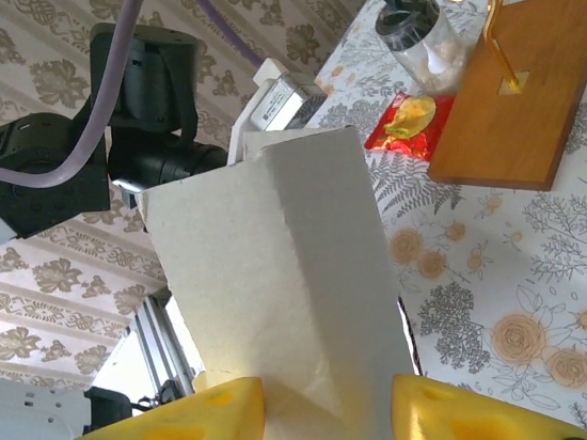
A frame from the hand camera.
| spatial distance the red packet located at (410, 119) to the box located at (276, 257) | 440 millimeters |
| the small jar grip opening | 61 millimeters |
